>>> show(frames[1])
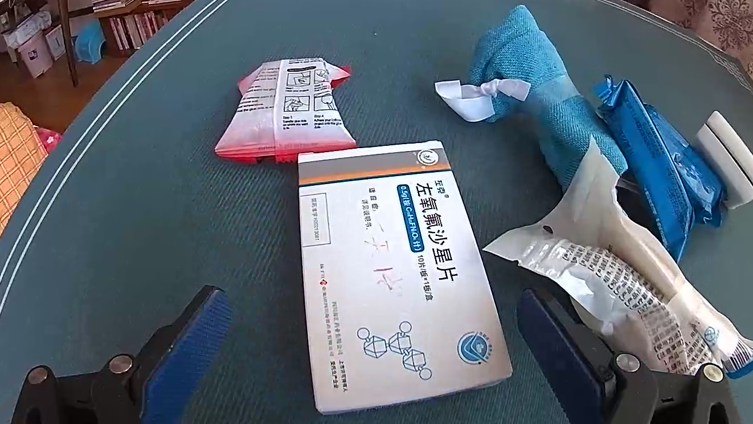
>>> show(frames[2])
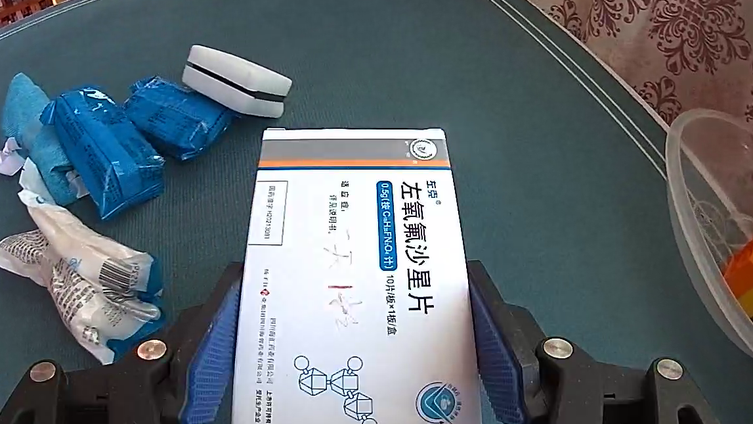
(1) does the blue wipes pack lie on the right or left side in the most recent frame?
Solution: left
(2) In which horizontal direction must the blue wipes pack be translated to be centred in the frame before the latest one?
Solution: left
